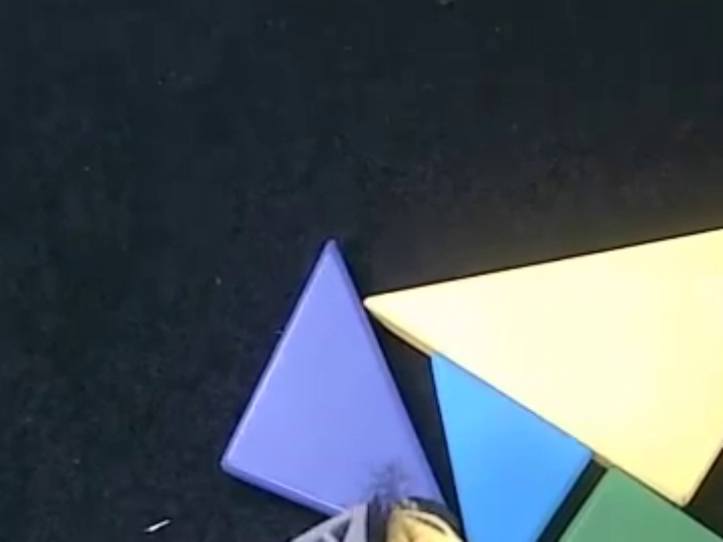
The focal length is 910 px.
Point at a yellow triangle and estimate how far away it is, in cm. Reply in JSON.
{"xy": [641, 350], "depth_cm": 16.4}
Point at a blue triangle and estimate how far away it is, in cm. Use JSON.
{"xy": [324, 436], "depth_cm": 16.0}
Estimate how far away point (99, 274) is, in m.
0.186
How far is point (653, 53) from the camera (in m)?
0.194
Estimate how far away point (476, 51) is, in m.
0.197
